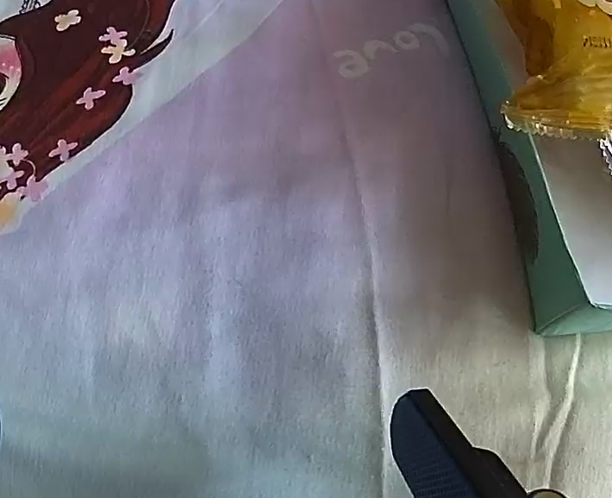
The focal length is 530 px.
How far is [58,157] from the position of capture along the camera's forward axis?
0.173 m

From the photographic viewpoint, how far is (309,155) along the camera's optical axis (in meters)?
0.183

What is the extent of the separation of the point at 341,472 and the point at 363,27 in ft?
0.563

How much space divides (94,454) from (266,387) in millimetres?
54

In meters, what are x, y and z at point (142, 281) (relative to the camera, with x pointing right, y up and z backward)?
(-0.050, -0.010, -0.158)

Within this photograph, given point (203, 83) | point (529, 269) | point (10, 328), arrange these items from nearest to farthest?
point (10, 328) → point (529, 269) → point (203, 83)

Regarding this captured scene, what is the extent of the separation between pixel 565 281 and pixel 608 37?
75 millimetres

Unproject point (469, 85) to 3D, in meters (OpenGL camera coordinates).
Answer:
(0.070, 0.066, -0.205)

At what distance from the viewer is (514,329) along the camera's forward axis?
165mm

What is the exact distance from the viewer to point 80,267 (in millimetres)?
157

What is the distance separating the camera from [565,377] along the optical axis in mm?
159

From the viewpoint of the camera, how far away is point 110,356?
0.484 feet

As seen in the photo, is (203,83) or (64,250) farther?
(203,83)

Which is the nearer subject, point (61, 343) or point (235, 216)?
point (61, 343)

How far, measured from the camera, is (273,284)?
163 mm

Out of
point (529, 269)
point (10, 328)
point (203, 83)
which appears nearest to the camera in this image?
point (10, 328)

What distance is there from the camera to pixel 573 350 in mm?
164

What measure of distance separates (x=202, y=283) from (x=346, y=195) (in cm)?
5.6

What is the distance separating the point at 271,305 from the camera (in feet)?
0.524

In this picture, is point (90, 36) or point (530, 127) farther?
point (90, 36)

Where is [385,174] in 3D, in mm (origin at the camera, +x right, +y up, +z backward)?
(28, 25, -183)

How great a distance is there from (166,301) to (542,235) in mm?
120

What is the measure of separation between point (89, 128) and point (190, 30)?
61mm
